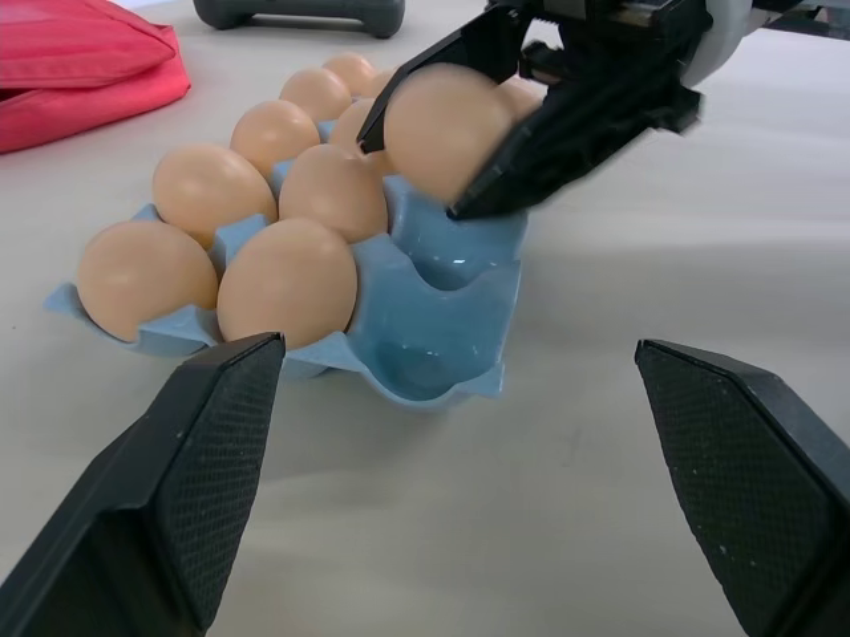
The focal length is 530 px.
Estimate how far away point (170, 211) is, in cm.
18.2
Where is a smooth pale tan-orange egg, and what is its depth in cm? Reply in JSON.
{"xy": [142, 271], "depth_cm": 14.7}
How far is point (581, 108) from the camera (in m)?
0.147
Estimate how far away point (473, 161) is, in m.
0.154
